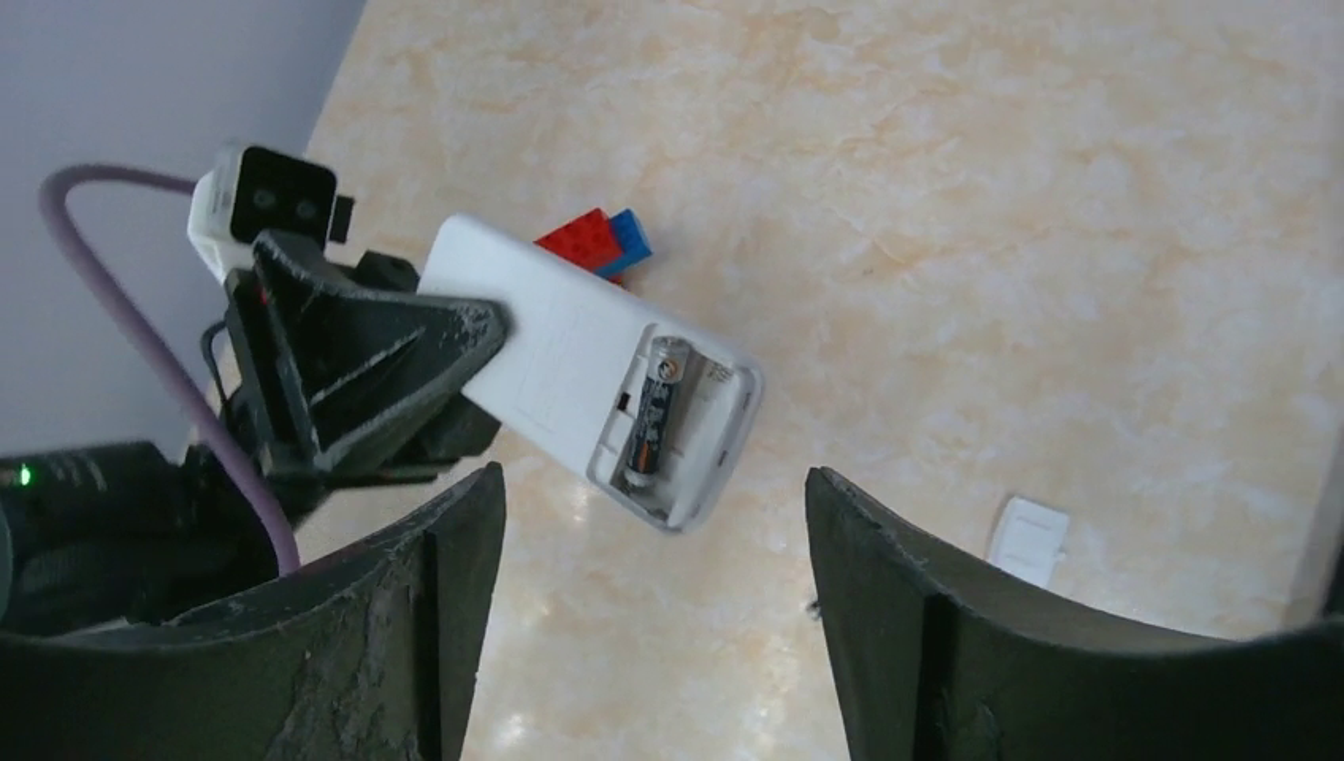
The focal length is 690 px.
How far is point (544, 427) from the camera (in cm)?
20.4
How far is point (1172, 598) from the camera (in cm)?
38.0
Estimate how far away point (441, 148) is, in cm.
60.7
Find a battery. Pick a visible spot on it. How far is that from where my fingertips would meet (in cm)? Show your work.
Where the fingertips would meet: pixel (653, 480), depth: about 14.9 cm
Battery: pixel (669, 352), depth: about 18.0 cm
Ahead = object depth - fingertip depth = 18.0 - 14.9 = 3.1 cm
Right of the fingertips: about 0.3 cm
Down from the fingertips: about -2.9 cm
Straight-line distance = sqrt(ahead^2 + right^2 + down^2) = sqrt(3.1^2 + 0.3^2 + (-2.9)^2) = 4.3 cm
